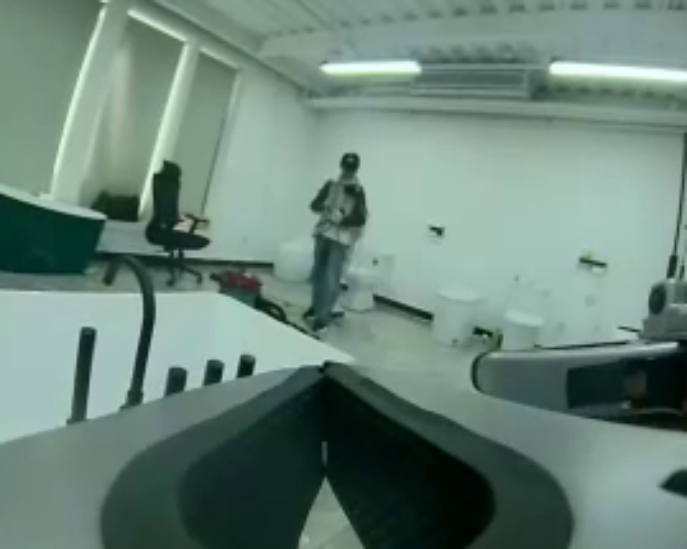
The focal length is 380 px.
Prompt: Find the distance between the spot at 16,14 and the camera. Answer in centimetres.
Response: 249.3 centimetres

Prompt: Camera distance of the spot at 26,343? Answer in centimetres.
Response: 118.9 centimetres

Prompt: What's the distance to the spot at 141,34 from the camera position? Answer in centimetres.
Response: 366.3 centimetres

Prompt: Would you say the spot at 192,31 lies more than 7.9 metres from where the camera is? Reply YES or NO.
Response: NO

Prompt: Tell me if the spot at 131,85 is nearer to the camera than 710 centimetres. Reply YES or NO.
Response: YES

